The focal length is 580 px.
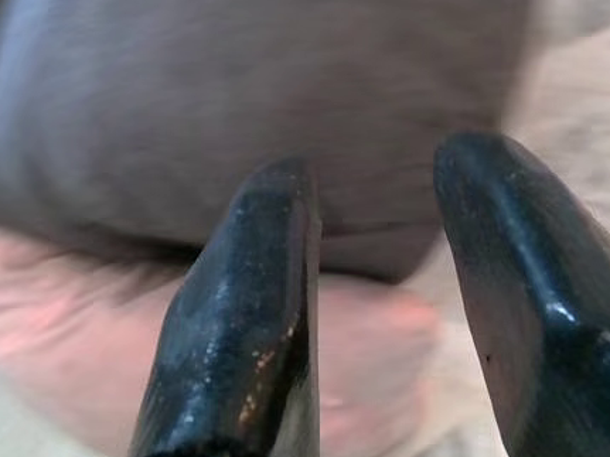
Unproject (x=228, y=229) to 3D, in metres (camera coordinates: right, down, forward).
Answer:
(-0.009, 0.000, 0.069)

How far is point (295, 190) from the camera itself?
77 mm

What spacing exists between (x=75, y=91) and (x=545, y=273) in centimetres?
24.2

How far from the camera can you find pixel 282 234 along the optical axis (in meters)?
0.07

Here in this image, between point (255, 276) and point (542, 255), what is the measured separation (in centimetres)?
3.1

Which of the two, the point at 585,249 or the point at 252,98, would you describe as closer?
the point at 585,249

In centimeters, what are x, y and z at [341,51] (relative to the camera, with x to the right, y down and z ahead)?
(1.3, -6.4, 20.3)

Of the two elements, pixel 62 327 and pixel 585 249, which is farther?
pixel 62 327

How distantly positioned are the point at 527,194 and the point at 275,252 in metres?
0.03

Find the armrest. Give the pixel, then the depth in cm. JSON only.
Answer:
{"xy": [278, 12], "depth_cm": 20.9}

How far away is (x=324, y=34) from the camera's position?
8.05 inches

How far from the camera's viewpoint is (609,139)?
2.605 feet

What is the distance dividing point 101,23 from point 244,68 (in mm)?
79

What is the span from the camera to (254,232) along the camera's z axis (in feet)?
0.22

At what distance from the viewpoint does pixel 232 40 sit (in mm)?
210

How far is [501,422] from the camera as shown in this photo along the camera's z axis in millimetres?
76

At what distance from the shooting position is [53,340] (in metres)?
0.48

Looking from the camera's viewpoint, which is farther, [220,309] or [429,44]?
[429,44]

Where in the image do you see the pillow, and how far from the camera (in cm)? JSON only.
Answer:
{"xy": [50, 309], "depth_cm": 48.0}
